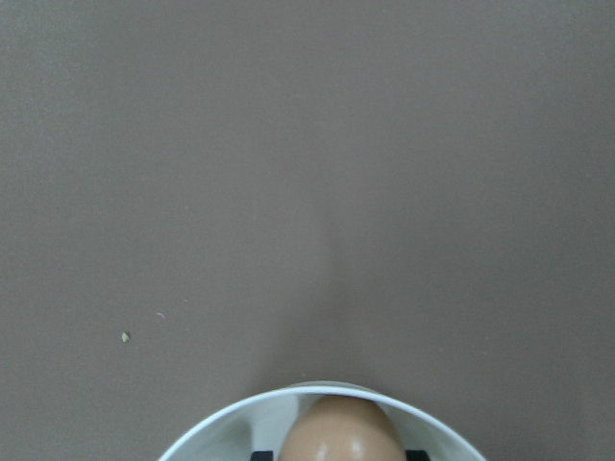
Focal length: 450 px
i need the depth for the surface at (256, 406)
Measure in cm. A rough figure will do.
17 cm.
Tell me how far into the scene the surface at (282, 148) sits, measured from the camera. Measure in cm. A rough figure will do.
18 cm.
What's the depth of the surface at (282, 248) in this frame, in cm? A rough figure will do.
18 cm.
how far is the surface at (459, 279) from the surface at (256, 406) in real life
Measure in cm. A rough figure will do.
9 cm.
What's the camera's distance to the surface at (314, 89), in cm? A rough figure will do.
18 cm.
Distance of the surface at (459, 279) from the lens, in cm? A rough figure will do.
17 cm.
